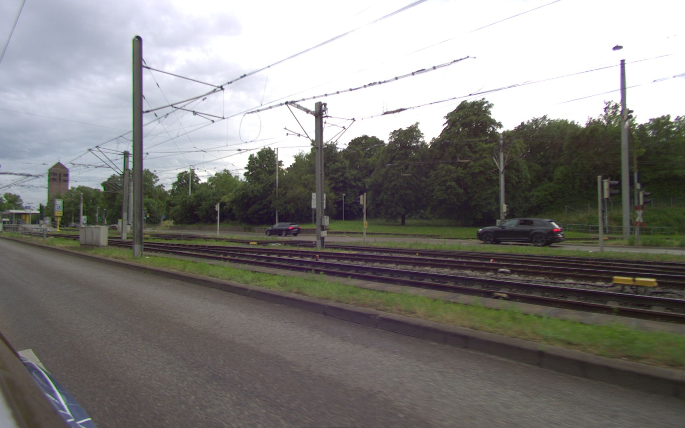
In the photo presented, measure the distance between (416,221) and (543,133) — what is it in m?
20.6

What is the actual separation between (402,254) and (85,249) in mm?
15699

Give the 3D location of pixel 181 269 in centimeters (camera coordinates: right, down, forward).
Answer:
(-419, 148, 959)

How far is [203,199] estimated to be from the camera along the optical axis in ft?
187

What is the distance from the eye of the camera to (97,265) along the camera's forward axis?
12.5 meters

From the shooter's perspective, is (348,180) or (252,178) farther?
(252,178)

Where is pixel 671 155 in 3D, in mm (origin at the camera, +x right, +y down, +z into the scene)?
(40045, -6652, 42579)

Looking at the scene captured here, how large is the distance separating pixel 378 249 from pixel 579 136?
3887 cm

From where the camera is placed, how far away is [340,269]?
37.8 feet

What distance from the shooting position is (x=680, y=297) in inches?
278

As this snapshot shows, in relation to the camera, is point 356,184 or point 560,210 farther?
point 356,184

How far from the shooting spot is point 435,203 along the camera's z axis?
39604mm

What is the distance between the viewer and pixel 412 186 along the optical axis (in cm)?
4011

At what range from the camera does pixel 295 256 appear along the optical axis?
15.3 metres

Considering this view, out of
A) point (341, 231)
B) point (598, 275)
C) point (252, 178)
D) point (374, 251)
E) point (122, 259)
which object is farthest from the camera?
point (252, 178)

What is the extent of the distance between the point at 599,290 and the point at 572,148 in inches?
1767

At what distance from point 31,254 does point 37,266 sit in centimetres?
645

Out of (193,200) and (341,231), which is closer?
(341,231)

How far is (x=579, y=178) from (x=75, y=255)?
4974cm

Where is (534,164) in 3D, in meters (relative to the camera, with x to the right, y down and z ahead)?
(26.75, -6.36, 48.26)

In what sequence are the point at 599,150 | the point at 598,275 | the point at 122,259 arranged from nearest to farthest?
the point at 598,275, the point at 122,259, the point at 599,150

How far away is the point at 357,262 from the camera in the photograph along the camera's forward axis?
1372 centimetres

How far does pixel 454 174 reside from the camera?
38.8m
